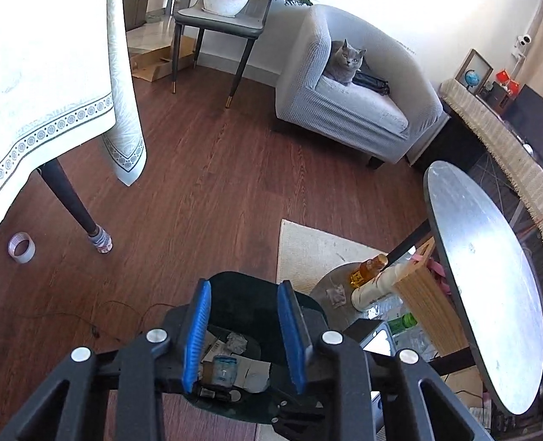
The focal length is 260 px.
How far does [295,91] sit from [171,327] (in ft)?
3.492

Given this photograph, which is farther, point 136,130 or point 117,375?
point 136,130

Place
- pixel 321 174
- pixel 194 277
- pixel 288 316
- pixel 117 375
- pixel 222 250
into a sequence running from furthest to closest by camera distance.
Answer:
1. pixel 321 174
2. pixel 222 250
3. pixel 194 277
4. pixel 288 316
5. pixel 117 375

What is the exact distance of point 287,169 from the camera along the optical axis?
3.494ft

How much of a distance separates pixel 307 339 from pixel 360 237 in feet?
3.188

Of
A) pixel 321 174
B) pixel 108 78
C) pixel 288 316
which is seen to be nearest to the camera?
pixel 288 316

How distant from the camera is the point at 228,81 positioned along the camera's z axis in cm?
139.9

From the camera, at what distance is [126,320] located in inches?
20.87

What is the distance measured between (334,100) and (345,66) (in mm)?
156

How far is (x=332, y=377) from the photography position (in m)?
0.062

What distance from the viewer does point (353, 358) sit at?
2.56 inches

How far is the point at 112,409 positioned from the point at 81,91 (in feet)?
2.042

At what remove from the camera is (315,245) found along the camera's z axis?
88.0 cm

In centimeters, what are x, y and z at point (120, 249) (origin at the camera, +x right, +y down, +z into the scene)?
(-40.9, 8.1, 62.5)

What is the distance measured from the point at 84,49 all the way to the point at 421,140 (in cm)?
186.4

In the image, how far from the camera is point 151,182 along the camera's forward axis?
2.600 ft

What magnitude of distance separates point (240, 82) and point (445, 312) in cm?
154.2

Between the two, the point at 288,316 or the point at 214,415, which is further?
the point at 214,415

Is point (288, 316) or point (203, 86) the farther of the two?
point (203, 86)

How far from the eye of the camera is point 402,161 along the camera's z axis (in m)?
1.595

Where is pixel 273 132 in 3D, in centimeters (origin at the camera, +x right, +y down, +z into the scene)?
(1.5, -41.7, 120.0)

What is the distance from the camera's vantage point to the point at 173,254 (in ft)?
2.230

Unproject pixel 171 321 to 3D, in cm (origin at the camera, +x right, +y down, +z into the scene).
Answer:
(-3.6, 3.7, 8.5)
